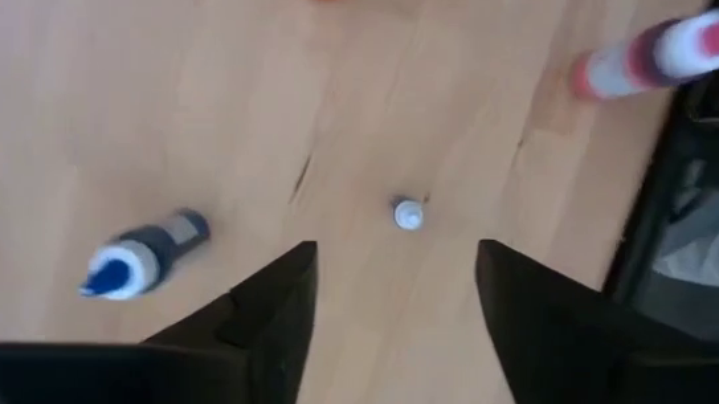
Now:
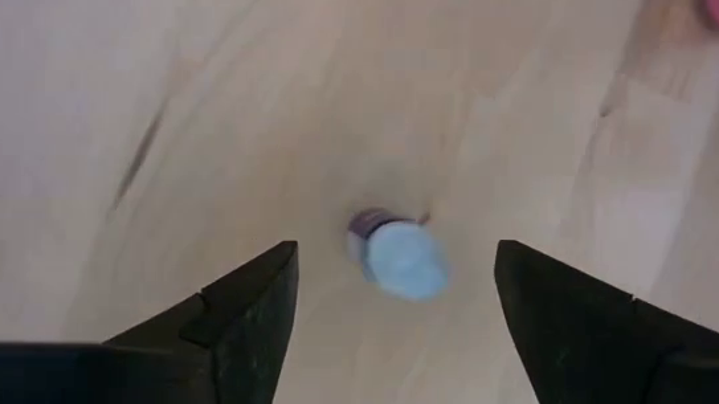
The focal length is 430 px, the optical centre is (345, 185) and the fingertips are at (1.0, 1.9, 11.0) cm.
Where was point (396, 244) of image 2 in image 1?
[403, 209]
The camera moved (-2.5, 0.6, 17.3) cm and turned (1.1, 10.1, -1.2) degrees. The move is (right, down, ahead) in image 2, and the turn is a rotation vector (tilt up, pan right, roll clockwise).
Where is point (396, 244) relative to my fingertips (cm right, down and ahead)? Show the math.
In image 1: (403, 209)
Lens distortion: small
Without the rotation = (403, 209) rotated by (-1.1, -10.1, 1.2) degrees = (326, 217)
Shift in x = 326 - 396 = -70 px
Pixels from centre = 326 - 345 = -19 px
Depth = (focal length × move right - pixels from centre × move ahead) / shift = (430 × (-2.5) - (-19) × 17.3) / (-70) = (-1075 - (-328.7)) / (-70) = -746.3 / (-70) = 10.7 cm
Right of the camera = (x - centre x) × depth / focal length = (396 - 345) × 10.7 / 430 = 1.3 cm
Down from the camera = (y - centre y) × depth / focal length = (244 - 185) × 10.7 / 430 = 1.5 cm
From the fingertips = (right, down, depth) - fingertips = (1.3, 1.5, 10.7) - (1.0, 1.9, 11.0) = (0.3, -0.4, -0.3) cm
If I closed now, would that point be between the fingertips? yes
